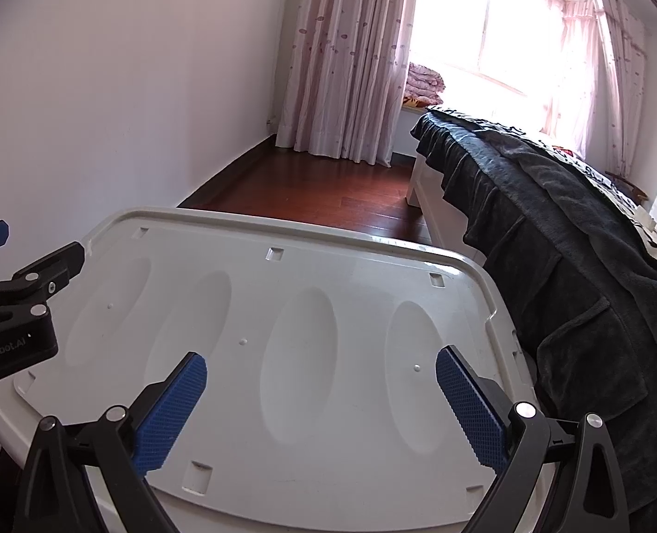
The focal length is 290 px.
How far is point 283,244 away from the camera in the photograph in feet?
1.296

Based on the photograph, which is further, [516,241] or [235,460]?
[516,241]

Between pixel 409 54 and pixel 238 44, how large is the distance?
1088mm

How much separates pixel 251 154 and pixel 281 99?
51.1 centimetres

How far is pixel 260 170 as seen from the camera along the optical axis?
1.583m

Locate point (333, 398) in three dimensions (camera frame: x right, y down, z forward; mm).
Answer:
(5, 116, 233)

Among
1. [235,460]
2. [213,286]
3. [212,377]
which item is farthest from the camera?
[213,286]

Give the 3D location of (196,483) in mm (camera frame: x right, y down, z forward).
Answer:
(-97, 160, 149)

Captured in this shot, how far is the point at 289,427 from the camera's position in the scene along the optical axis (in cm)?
20.5

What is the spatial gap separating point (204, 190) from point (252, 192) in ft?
0.886

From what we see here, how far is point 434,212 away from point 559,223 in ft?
2.305

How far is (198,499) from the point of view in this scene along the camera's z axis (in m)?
0.138

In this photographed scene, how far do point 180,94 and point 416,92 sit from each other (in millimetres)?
1598

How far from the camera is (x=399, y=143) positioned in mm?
1898

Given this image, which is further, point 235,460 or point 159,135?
point 159,135

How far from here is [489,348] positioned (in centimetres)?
29.5

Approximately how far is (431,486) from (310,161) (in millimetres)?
1858

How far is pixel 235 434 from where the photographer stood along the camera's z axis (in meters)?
0.191

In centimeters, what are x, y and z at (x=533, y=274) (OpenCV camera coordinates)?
(29.6, 1.0, 33.6)

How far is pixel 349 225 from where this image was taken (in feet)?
3.985

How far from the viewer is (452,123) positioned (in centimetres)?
91.0

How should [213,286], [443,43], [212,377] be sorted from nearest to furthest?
[212,377]
[213,286]
[443,43]
